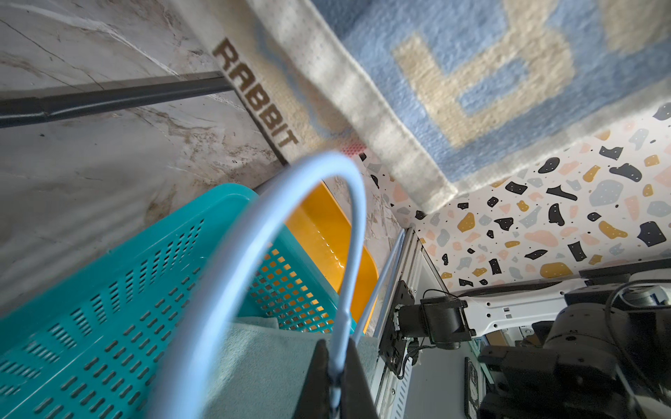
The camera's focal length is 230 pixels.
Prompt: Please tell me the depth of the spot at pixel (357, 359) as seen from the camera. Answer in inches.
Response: Somewhere near 3.2 in.

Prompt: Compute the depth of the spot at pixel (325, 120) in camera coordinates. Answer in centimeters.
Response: Maybe 11.0 cm.

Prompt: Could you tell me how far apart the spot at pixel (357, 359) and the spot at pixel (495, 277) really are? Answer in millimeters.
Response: I get 839 mm.

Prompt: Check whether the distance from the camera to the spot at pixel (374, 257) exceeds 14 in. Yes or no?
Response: yes

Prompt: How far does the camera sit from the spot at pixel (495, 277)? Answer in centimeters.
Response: The camera is 73.9 cm from the spot at pixel (495, 277).

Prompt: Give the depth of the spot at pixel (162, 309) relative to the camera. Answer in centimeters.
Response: Maybe 23.9 cm.

